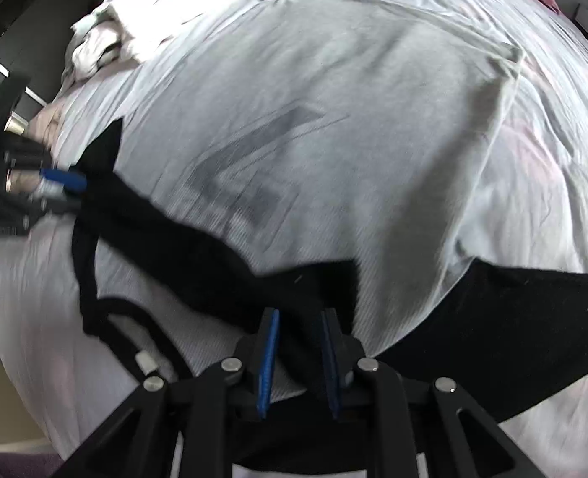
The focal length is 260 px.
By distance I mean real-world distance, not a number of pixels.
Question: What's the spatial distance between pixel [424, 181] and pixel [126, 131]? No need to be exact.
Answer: Around 34 centimetres.

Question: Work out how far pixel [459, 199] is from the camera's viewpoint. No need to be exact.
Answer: That's 16 centimetres.

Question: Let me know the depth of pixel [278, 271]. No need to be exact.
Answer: Roughly 18 centimetres from the viewpoint.

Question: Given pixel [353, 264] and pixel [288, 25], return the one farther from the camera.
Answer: Pixel [288, 25], by depth.

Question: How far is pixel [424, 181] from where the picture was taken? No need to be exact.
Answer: 17 centimetres from the camera.

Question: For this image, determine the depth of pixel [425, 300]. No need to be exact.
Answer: Its depth is about 15 centimetres.

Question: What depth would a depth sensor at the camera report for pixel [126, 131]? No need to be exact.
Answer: Roughly 26 centimetres.

